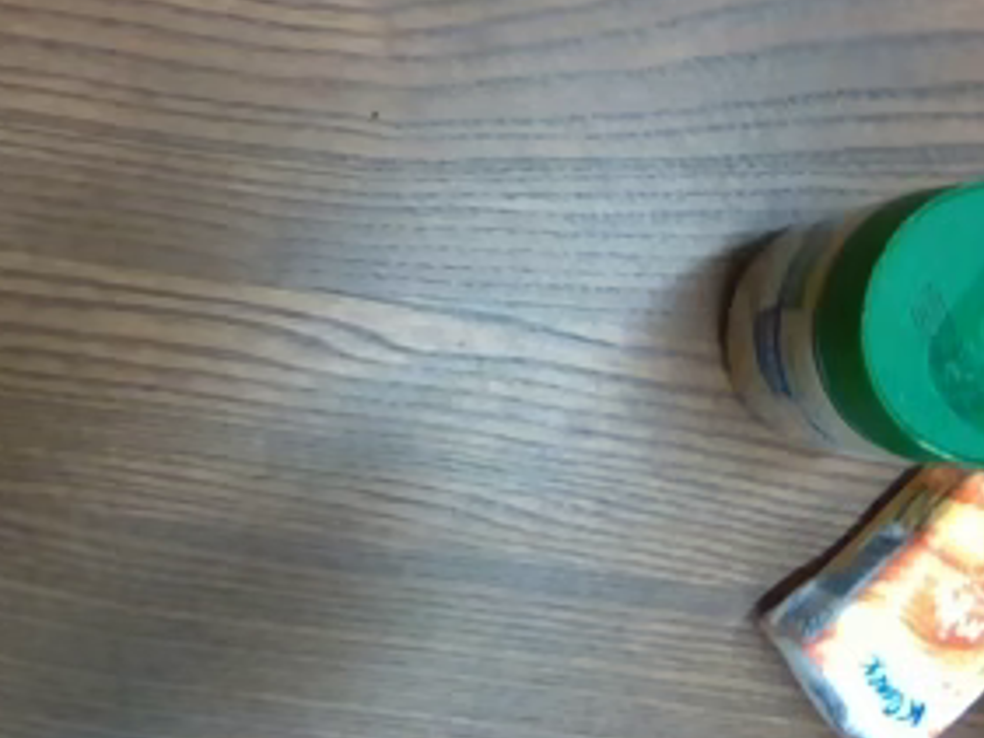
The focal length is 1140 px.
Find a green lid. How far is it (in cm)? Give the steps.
Pixel: (975, 320)
Edges: (976, 183), (976, 463)
Size in pixels = 463 − 183 = 280 px
Physical size ≈ 6.2 cm
Depth = focal length × physical size / size in pixels = 1140 × 6.2 / 280 = 25.2 cm
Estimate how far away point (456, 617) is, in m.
0.341
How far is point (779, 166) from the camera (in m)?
0.333
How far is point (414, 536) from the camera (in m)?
0.338
